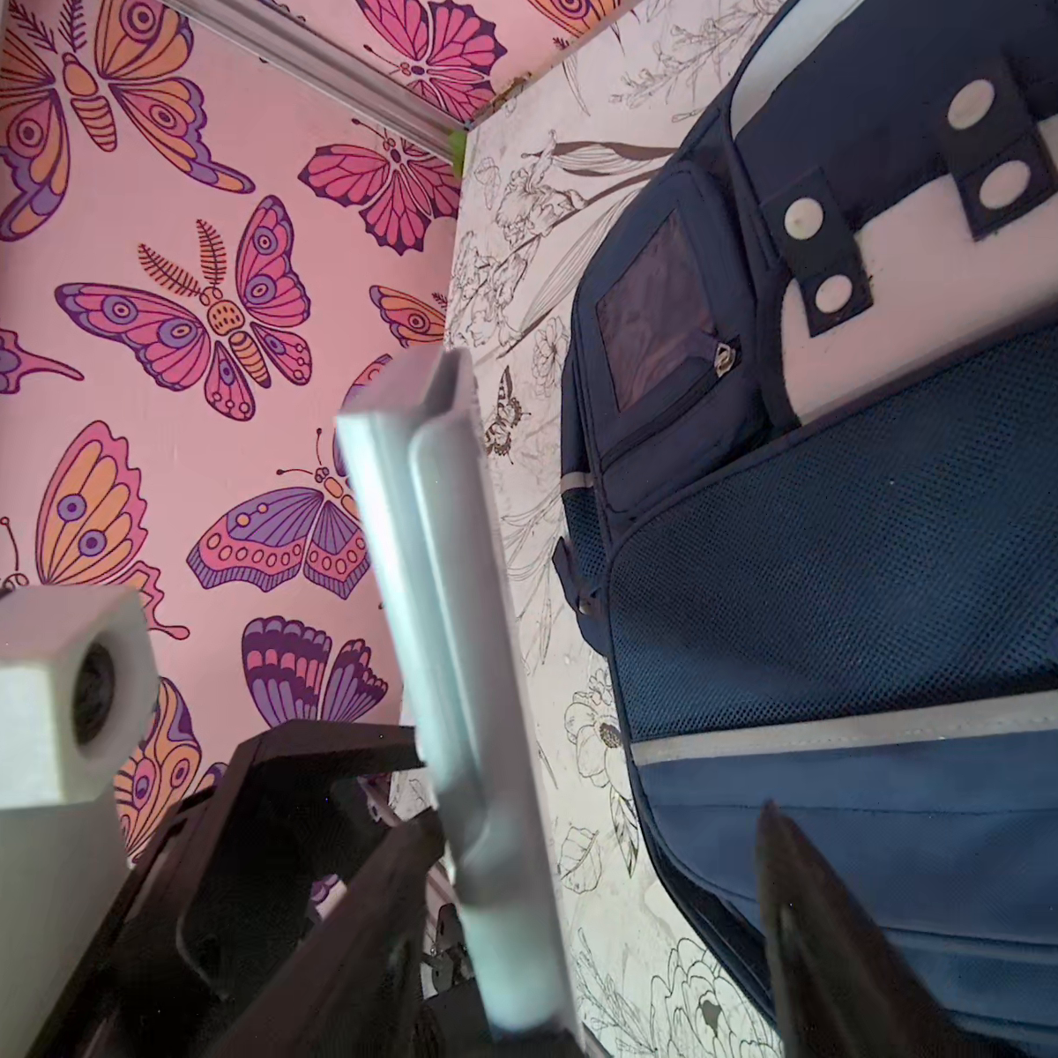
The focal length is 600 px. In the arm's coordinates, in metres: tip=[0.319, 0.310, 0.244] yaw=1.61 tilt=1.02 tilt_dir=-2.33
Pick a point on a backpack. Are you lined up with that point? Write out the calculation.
Backpack: at (1039, 548)
Spot straight below the gripper: (928, 756)
Gap right in the picture ≈ 0.034 m
Gap up in the picture ≈ 0.058 m
Picture right, in the arm's axes = (cos(yaw), sin(yaw)) = (cos(1.61), sin(1.61)) = (-0.039, 0.999)
Picture up, in the arm's axes = (-sin(yaw), cos(yaw)) = (-0.999, -0.039)
Move = gap right · picture right + gap up · picture up = 0.034 · (-0.039, 0.999) + 0.058 · (-0.999, -0.039) = (-0.059, 0.032) m
Goal = tip + move = (0.319, 0.310) + (-0.059, 0.032) = (0.260, 0.342) m
Distance to move = √((-0.059)² + 0.032²) = 0.067 m
Lined up (within 0.02 m)? 0.067 ≥ 0.02, so no
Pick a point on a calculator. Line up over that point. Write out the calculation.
Calculator: at (437, 643)
Spot straight below the gripper: (928, 756)
Gap right in the picture ≈ -0.004 m
Gap up in the picture ≈ 0.032 m
Picture right, in the arm's axes = (cos(yaw), sin(yaw)) = (cos(1.61), sin(1.61)) = (-0.039, 0.999)
Picture up, in the arm's axes = (-sin(yaw), cos(yaw)) = (-0.999, -0.039)
Move = gap right · picture right + gap up · picture up = -0.004 · (-0.039, 0.999) + 0.032 · (-0.999, -0.039) = (-0.032, -0.005) m
Goal = tip + move = (0.319, 0.310) + (-0.032, -0.005) = (0.287, 0.305) m
Distance to move = √((-0.032)² + (-0.005)²) = 0.032 m
Lined up already (within 0.02 m)? 0.032 ≥ 0.02, so no
